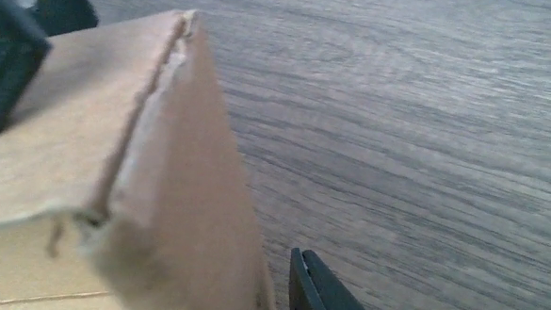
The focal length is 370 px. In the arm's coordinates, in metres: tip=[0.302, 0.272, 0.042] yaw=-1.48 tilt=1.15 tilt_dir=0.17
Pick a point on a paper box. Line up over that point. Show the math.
Paper box: at (116, 155)
Spot straight below the gripper: (253, 273)
Offset right in the picture ~ -0.004 m
Offset up in the picture ~ -0.011 m (measured in the arm's xy plane; from this camera angle, the point appears above the landing spot)
Picture right, in the arm's axes = (cos(yaw), sin(yaw)) = (cos(-1.48), sin(-1.48)) = (0.091, -0.996)
Picture up, in the arm's axes = (-sin(yaw), cos(yaw)) = (0.996, 0.091)
Move = offset right * picture right + offset up * picture up = -0.004 * (0.091, -0.996) + (-0.011) * (0.996, 0.091) = (-0.011, 0.003) m
New position = tip + move = (0.302, 0.272) + (-0.011, 0.003) = (0.291, 0.275) m
Length of the move = sqrt((-0.011)**2 + 0.003**2) = 0.011 m
Lined up before the move (within 0.02 m)? 0.011 < 0.02, so yes
